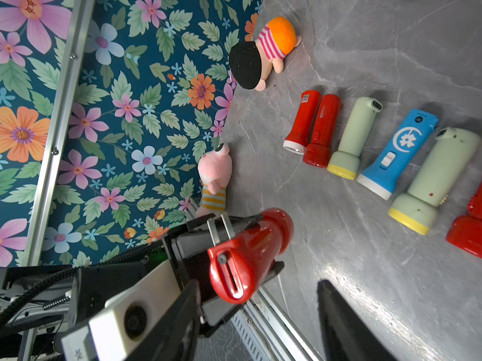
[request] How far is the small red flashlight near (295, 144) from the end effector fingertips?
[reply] I estimate 0.319 metres.
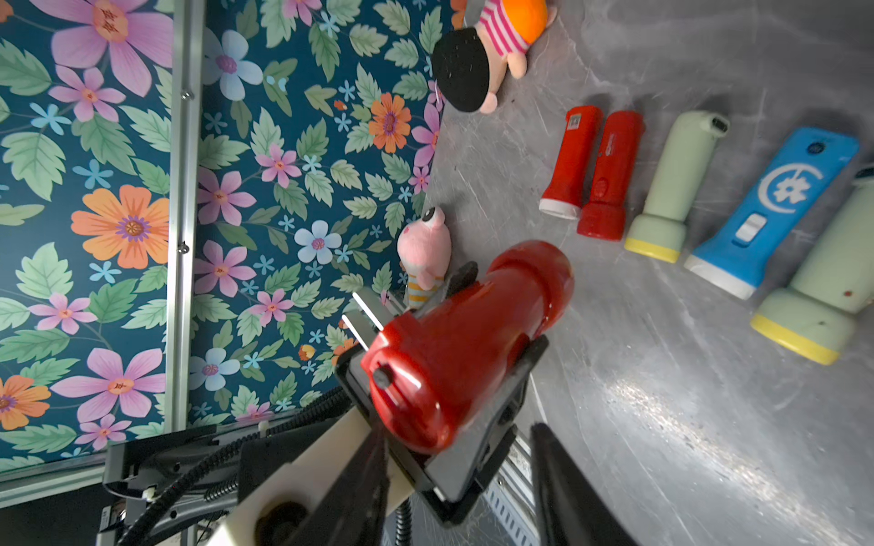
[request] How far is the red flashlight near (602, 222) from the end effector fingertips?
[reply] I estimate 0.277 metres.
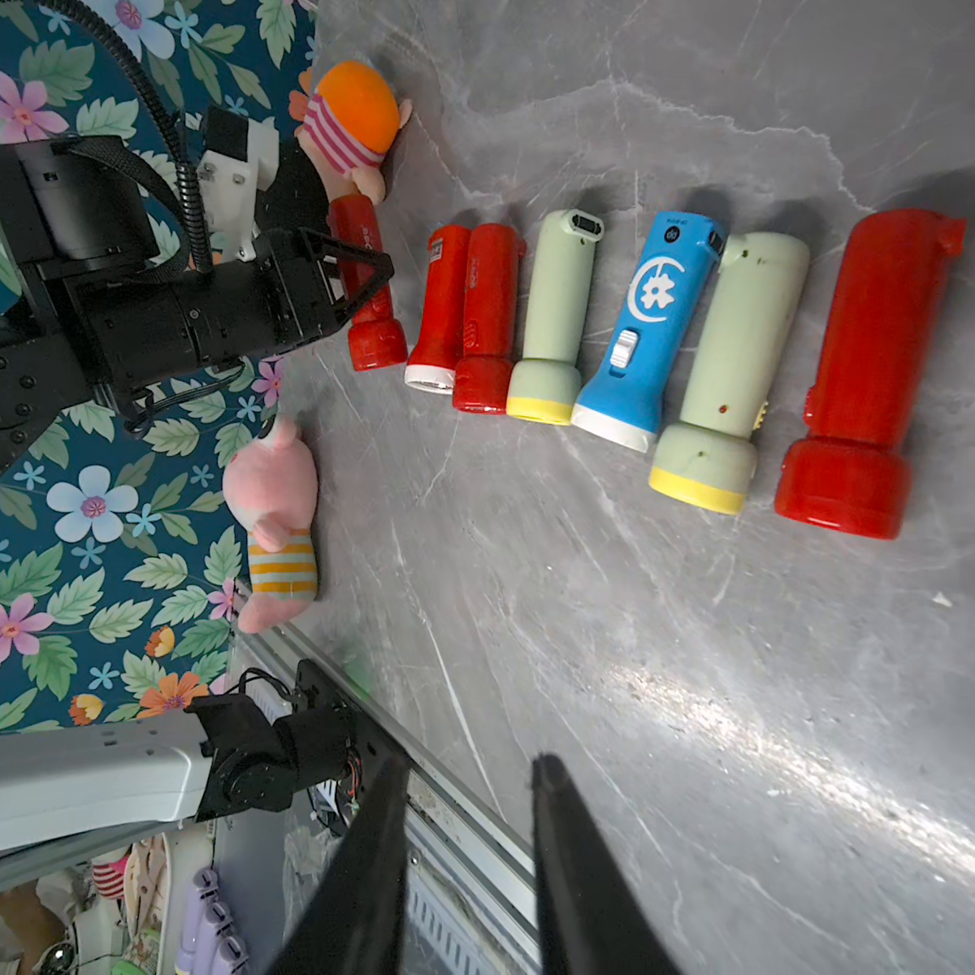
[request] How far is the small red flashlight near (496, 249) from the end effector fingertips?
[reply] I estimate 0.339 metres.
